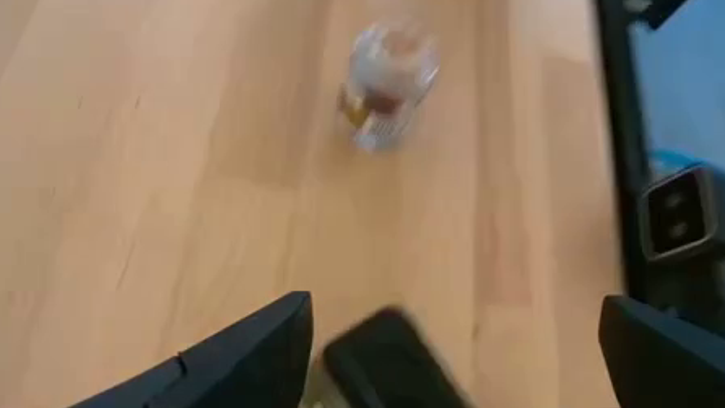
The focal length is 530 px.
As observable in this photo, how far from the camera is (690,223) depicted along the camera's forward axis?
0.849 ft

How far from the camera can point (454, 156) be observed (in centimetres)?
29.7

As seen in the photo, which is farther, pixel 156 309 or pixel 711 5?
pixel 711 5

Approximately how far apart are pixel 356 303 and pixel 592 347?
0.129m

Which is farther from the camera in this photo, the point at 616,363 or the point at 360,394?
the point at 360,394

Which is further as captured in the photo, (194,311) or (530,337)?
(530,337)

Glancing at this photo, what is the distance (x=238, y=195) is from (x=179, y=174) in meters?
0.029

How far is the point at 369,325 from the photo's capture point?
16.2 cm

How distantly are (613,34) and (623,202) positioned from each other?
136 mm

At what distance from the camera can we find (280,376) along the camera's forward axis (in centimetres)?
8.8

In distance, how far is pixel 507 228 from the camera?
285 millimetres

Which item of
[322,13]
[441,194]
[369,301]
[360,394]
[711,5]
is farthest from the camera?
[711,5]

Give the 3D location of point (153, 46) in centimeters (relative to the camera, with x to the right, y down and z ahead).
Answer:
(-10.7, -8.1, 28.3)

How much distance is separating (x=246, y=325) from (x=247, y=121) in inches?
7.95

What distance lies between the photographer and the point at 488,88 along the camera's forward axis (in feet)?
1.065

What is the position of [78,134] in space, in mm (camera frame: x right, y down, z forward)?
(-130, -32, 255)

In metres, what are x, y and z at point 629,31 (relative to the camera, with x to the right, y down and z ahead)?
(0.197, -0.127, 0.374)

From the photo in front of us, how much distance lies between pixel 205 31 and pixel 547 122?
0.206m

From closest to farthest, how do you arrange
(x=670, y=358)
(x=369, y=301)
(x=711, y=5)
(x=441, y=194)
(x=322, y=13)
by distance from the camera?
1. (x=670, y=358)
2. (x=369, y=301)
3. (x=441, y=194)
4. (x=322, y=13)
5. (x=711, y=5)

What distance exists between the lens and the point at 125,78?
10.70 inches

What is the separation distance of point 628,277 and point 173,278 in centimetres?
24.2

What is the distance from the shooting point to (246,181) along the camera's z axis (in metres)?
0.263

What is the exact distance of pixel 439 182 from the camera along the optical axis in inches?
11.30
